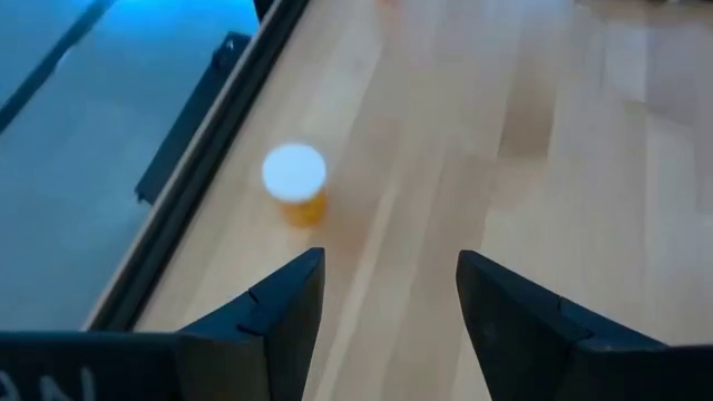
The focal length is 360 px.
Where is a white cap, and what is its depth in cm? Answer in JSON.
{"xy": [293, 165], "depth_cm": 25.4}
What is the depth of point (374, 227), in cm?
31.0
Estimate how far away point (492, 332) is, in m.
0.08
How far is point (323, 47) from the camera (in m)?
0.39
